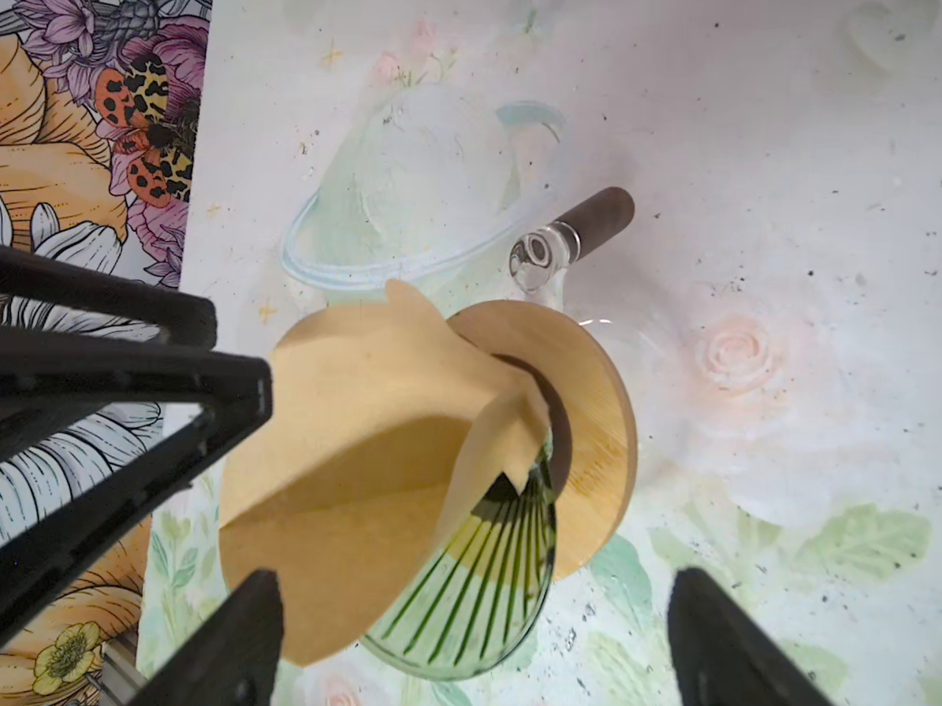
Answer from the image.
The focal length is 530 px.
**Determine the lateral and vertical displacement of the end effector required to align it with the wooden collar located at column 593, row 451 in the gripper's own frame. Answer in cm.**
Move 4.2 cm right and 3.9 cm down.

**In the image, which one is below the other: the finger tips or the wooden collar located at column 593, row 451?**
The finger tips appear below the wooden collar located at column 593, row 451 in the image.

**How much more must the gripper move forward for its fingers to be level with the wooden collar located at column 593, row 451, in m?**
0.078 m forward.

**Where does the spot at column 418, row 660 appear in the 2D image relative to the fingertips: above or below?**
In the 2D image, the spot at column 418, row 660 is below the fingertips.

